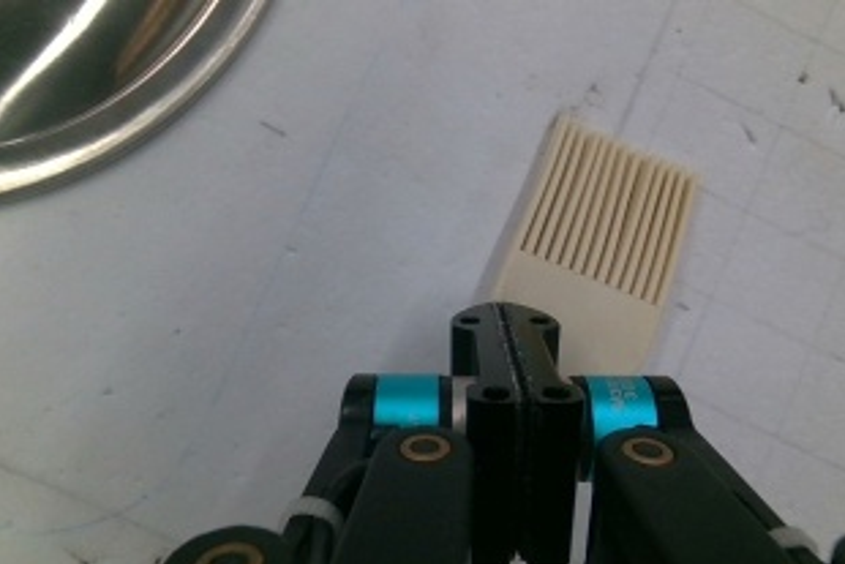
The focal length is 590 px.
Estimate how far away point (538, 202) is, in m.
0.116
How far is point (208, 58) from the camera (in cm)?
11.1
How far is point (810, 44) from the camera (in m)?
0.122
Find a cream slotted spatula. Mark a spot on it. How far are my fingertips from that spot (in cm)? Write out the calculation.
Where the fingertips would meet: at (492, 365), depth: about 11.4 cm
Cream slotted spatula: at (592, 232), depth: about 11.7 cm
Forward = object depth - fingertip depth = 11.7 - 11.4 = 0.3 cm
Right of the fingertips: about 2.0 cm
Down from the fingertips: about -2.6 cm
Total distance = sqrt(forward^2 + right^2 + down^2) = sqrt(0.3^2 + 2.0^2 + (-2.6)^2) = 3.3 cm
